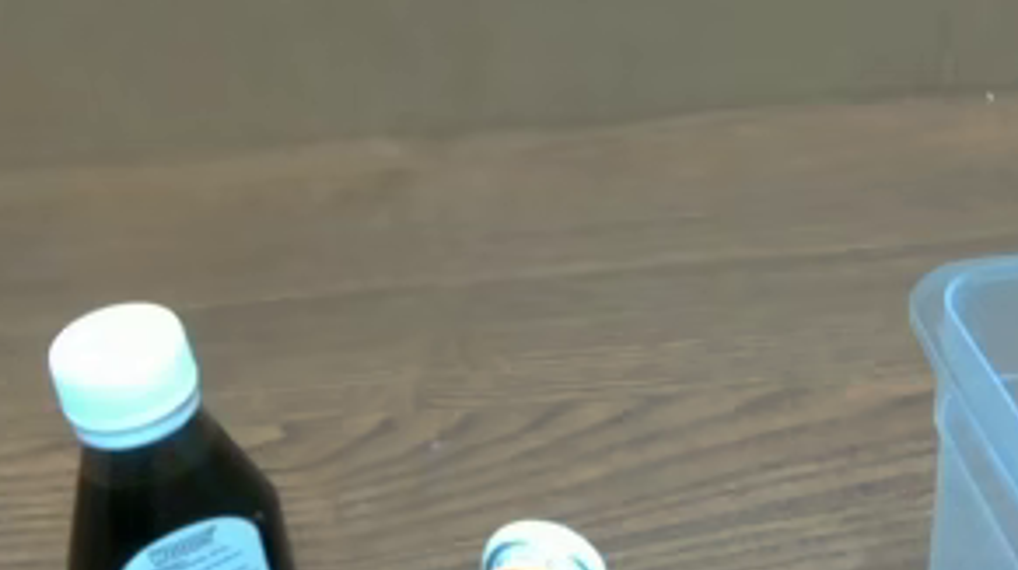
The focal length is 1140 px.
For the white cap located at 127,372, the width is 2.9 cm.
